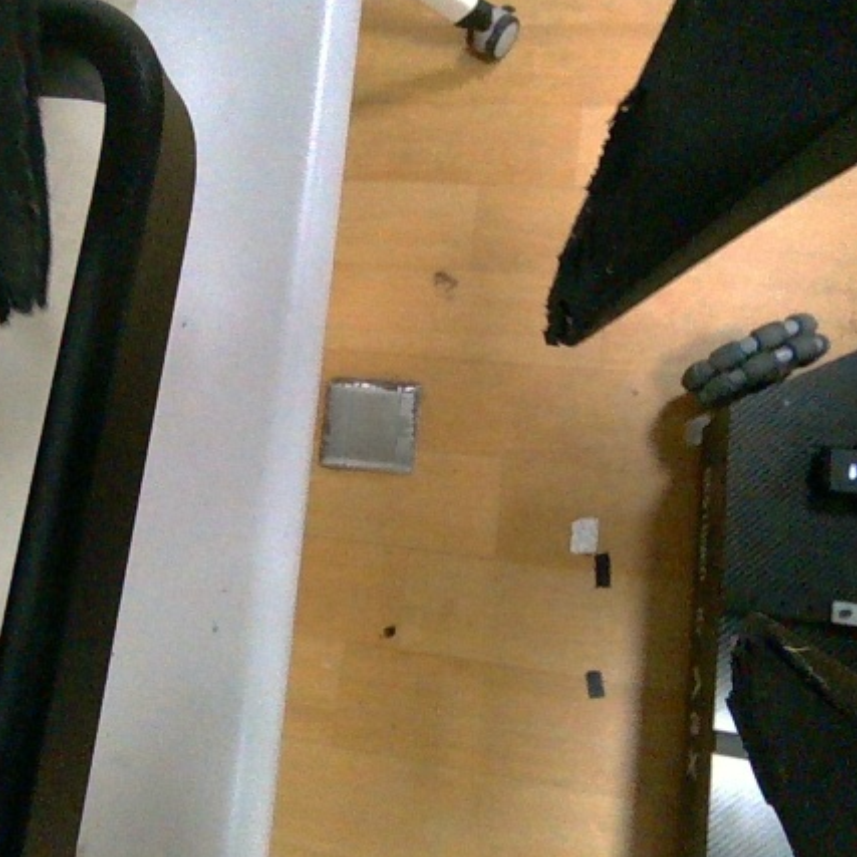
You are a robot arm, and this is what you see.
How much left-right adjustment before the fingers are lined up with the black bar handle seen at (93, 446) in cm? Left 3.3 cm.
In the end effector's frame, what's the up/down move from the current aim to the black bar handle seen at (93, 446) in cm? Up 2.7 cm.
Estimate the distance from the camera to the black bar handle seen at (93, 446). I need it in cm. 8.3 cm.
